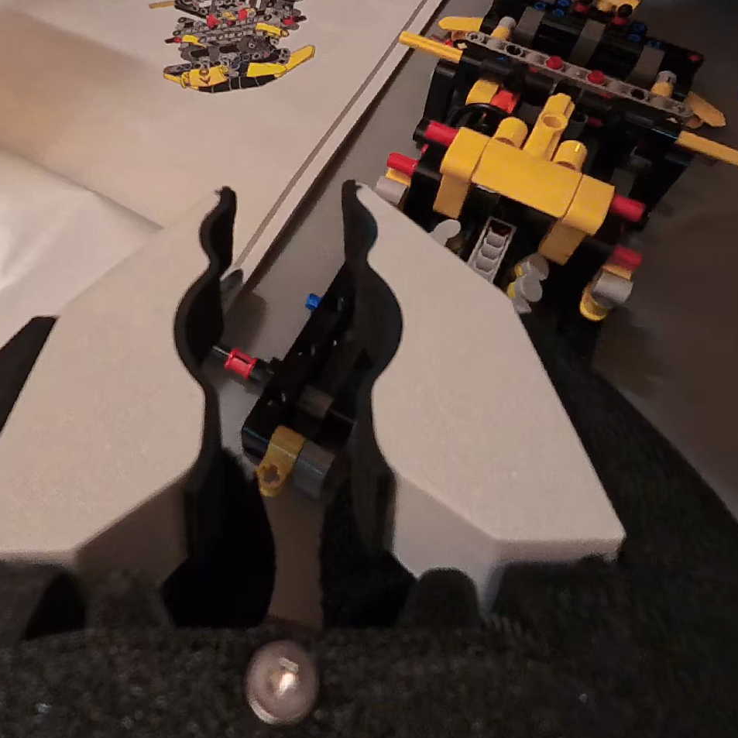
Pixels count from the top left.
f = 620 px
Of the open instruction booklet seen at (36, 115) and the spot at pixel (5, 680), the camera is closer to the spot at pixel (5, 680).
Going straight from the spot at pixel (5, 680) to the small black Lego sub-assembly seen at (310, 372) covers one hundred twenty-three millimetres.
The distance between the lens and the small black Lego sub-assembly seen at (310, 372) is one hundred seventy-two millimetres.
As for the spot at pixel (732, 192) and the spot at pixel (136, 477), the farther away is the spot at pixel (732, 192).
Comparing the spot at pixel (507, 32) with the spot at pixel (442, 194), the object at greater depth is the spot at pixel (507, 32).
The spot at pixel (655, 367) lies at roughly two hundred thirteen millimetres from the camera.
